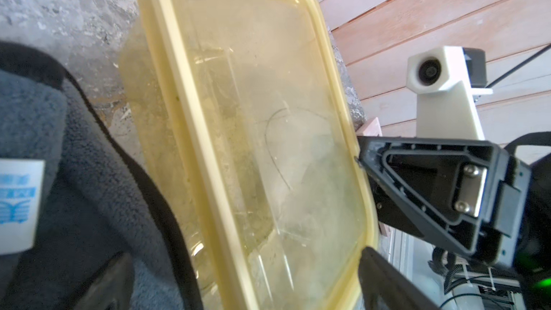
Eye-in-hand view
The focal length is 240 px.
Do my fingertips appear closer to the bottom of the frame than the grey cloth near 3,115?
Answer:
Yes.
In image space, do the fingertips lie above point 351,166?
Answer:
No.
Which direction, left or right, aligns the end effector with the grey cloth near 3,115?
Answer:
Pretty sure it's left.
